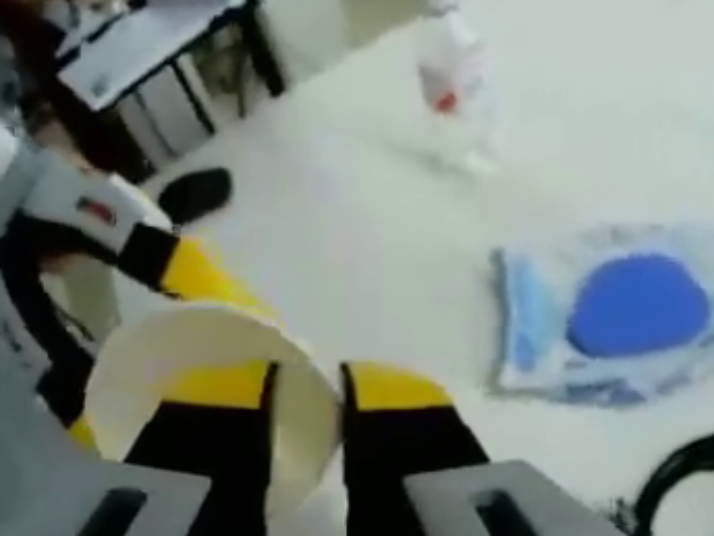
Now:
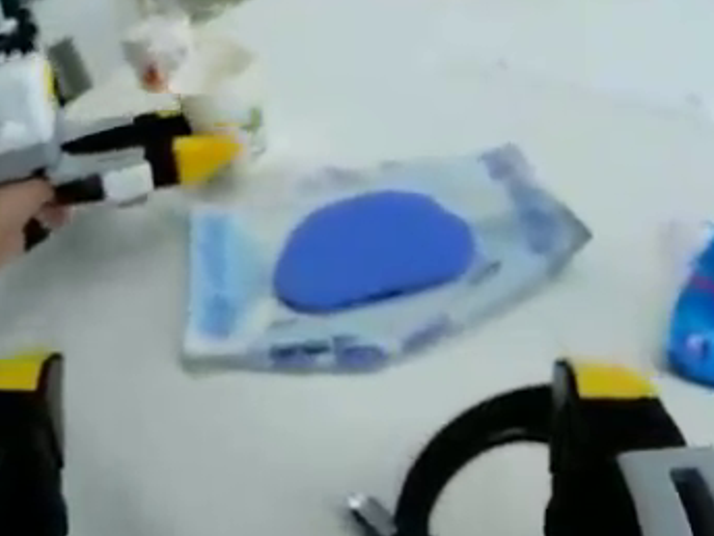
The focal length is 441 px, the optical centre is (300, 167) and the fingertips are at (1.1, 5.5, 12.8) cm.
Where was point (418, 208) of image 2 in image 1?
[674, 275]
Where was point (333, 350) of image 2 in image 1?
[609, 390]
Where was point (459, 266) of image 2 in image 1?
[697, 331]
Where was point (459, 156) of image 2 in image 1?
[705, 229]
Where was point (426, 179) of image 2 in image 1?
[679, 246]
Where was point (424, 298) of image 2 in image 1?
[671, 355]
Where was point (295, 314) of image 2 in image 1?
[583, 358]
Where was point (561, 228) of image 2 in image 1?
out of view
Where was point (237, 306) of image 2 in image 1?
[539, 345]
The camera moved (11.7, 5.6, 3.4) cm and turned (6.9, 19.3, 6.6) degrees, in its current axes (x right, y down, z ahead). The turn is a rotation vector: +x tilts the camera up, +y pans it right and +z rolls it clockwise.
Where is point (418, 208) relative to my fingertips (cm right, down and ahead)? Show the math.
Same point in image 1: (674, 275)
Lens distortion: too large to triangulate
Estimated depth ≈ 24.7 cm
Right of the camera ≈ 6.8 cm
Down from the camera ≈ 2.4 cm
Offset = (right, down, depth) - fingertips = (6.8, 2.4, 24.7) - (1.1, 5.5, 12.8) = (5.7, -3.1, 11.9) cm
Between the fingers? no
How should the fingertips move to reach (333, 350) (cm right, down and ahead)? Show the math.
Same point in image 1: (609, 390)
Lens distortion: too large to triangulate
Estimated depth ≈ 19.6 cm
Right of the camera ≈ 1.5 cm
Down from the camera ≈ 8.6 cm
Offset = (right, down, depth) - fingertips = (1.5, 8.6, 19.6) - (1.1, 5.5, 12.8) = (0.4, 3.1, 6.8) cm
Between the fingers? no
